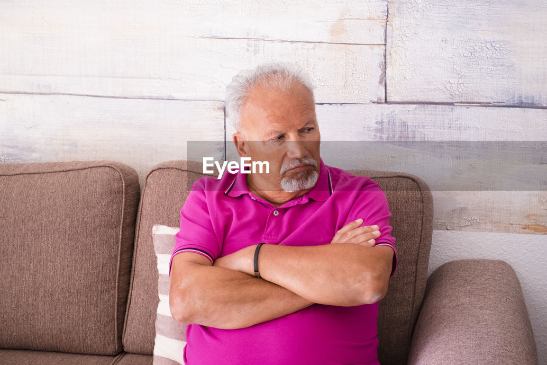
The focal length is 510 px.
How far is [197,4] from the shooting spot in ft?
6.09

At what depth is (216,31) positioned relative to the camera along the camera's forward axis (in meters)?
1.86

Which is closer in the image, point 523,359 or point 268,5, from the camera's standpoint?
point 523,359

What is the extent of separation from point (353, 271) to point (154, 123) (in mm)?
1067

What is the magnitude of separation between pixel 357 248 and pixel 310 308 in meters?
0.21

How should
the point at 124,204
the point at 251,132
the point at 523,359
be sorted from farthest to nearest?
the point at 124,204
the point at 251,132
the point at 523,359

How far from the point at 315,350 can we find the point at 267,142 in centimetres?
56

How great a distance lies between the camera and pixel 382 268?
124 centimetres

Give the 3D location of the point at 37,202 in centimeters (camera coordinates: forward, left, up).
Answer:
(172, 79, -6)

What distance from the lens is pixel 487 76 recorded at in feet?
5.65

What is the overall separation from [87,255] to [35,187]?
11.8 inches

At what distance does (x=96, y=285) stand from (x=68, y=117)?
690 mm

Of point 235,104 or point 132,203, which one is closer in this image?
point 235,104

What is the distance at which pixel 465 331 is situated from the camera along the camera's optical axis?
1250 mm

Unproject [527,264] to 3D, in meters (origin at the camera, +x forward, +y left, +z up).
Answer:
(1.78, -0.90, -0.29)

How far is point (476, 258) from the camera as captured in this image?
181 cm

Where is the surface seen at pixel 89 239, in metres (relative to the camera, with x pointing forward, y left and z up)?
(1.70, 0.61, -0.19)

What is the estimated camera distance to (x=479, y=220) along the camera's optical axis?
1.79m

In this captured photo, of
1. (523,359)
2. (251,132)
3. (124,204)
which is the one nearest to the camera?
(523,359)

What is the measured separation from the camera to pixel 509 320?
4.24ft

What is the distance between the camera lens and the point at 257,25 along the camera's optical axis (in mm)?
1833

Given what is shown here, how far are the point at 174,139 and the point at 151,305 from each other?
63 cm

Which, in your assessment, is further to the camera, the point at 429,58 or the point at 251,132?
the point at 429,58
